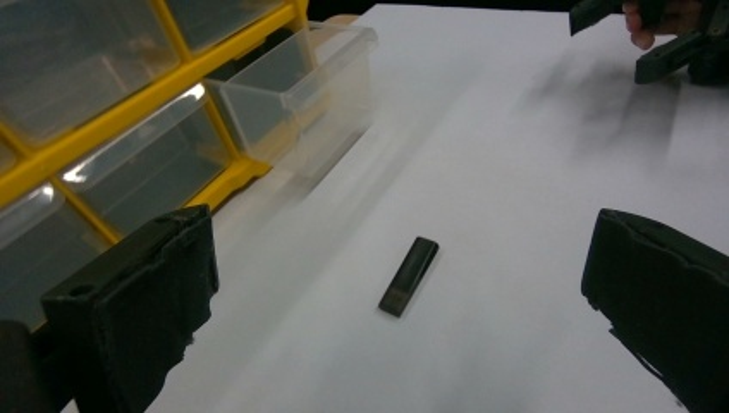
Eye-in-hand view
the bar at (410, 276) → point (241, 288) length - 4.9 inches.
distance camera to the bar at (410, 276) - 10.0 inches.
point (508, 124) depth (from camera) - 14.3 inches.
camera depth of point (422, 215) - 11.8 inches.
point (239, 30) minus point (458, 355) depth - 3.7 inches.
point (526, 250) camera range - 10.4 inches.
sensor-to-point (640, 23) distance - 13.1 inches.
